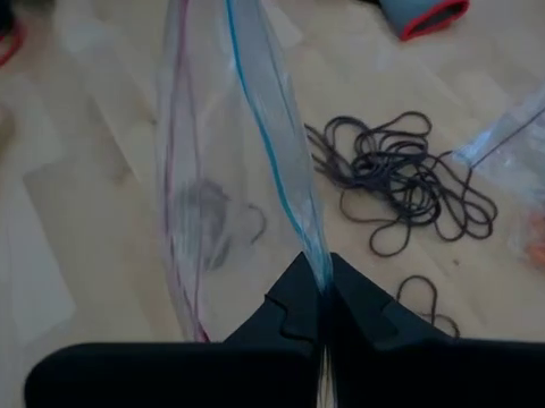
the point at (358, 27) depth (from camera) (centimeters) = 39
the point at (351, 254) observed depth (centimeters) = 30
camera depth of the point at (303, 300) (centimeters) = 7
the point at (111, 206) camera depth (centimeters) = 31
depth reading for the point at (56, 203) (centimeters) = 32
distance between the point at (114, 300) and the point at (358, 27) (centimeters) = 35
